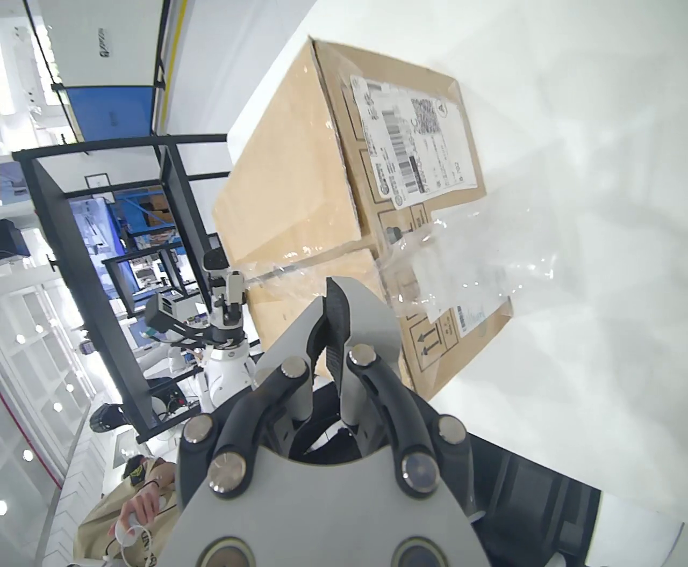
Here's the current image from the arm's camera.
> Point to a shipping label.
(414, 140)
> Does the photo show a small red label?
No
